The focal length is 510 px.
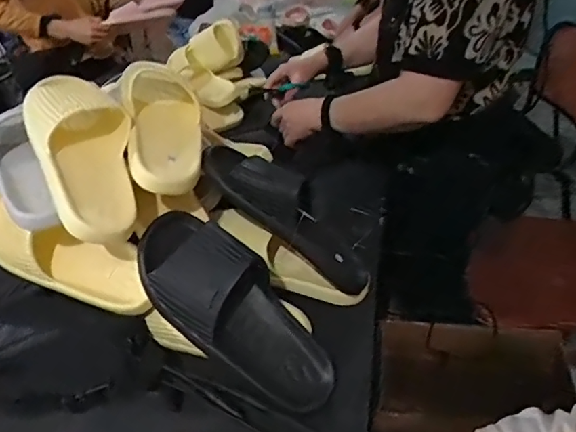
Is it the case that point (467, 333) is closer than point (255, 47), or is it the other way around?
point (467, 333)

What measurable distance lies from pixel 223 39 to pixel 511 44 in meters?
0.71

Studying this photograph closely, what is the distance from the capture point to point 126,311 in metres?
0.60

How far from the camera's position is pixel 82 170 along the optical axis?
1.872 feet

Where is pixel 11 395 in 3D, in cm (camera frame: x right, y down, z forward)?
(-31.7, 20.6, 58.2)

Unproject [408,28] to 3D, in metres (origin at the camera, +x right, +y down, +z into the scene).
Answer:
(0.190, -0.294, 0.797)

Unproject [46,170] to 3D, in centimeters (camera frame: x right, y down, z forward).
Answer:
(-26.3, -5.0, 55.3)

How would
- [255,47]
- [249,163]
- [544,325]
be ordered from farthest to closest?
[255,47]
[544,325]
[249,163]

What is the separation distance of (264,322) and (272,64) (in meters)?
1.14

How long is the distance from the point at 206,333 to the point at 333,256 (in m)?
0.21

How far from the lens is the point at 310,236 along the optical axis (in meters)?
0.65

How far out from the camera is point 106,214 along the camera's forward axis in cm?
55.2

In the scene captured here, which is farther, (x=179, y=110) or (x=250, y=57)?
(x=250, y=57)

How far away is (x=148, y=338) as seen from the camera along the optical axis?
25.11 inches

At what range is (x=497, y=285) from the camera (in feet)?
3.96

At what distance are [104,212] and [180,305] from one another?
13.3 centimetres

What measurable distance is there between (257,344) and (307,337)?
0.06 m

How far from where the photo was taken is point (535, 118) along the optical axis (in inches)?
74.45

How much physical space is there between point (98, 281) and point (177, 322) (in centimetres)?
13.2

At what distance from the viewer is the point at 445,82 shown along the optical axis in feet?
2.46

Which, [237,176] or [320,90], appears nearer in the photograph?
[237,176]

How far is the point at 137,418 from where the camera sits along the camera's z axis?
56.6 cm

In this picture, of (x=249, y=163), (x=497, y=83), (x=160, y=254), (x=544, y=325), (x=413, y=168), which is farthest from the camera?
(x=544, y=325)
